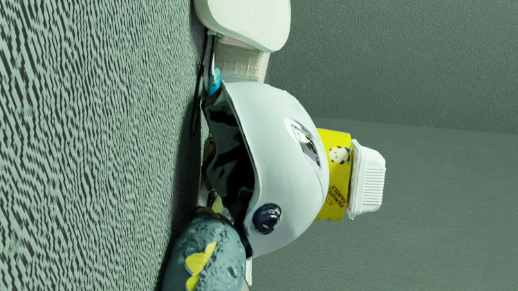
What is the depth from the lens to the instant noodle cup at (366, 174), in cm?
124.6
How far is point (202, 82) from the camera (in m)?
0.838
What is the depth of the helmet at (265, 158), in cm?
86.0
